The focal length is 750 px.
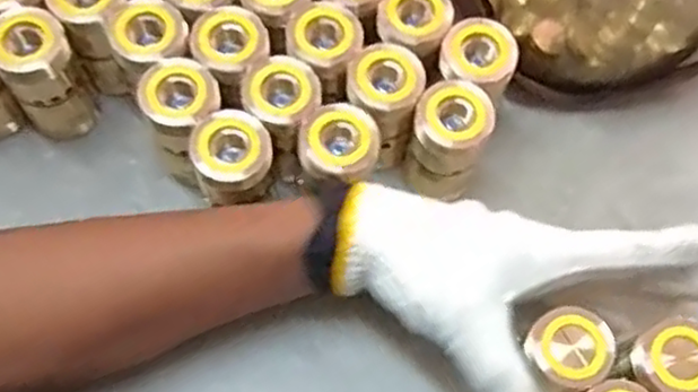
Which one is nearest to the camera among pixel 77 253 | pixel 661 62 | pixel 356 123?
pixel 77 253

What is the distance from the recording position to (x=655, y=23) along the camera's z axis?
456 mm

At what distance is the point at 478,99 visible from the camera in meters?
0.41

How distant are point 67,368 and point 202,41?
0.18 m

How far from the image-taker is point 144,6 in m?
0.42

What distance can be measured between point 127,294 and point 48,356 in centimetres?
4.5

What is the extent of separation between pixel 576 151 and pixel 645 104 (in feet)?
0.18

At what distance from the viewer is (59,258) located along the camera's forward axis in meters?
0.35

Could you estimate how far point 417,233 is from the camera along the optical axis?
0.36 meters

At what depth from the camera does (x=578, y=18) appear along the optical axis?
47.1 centimetres

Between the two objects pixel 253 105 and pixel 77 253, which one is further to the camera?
pixel 253 105

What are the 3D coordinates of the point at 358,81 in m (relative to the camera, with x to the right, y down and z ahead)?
(0.005, -0.060, 0.420)

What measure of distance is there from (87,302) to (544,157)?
281 millimetres

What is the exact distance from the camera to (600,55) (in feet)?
1.52

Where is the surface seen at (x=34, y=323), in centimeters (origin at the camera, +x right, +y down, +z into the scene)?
(-14.3, 5.9, 33.9)

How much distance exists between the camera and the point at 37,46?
0.41 meters

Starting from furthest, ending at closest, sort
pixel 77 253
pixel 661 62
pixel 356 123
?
pixel 661 62 > pixel 356 123 > pixel 77 253

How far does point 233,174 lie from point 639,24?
254 millimetres

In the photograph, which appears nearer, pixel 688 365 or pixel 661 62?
pixel 688 365

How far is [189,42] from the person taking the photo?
0.42 metres

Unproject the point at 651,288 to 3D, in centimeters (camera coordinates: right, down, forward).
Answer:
(15.7, 4.9, 38.7)

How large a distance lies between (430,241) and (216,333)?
0.13m
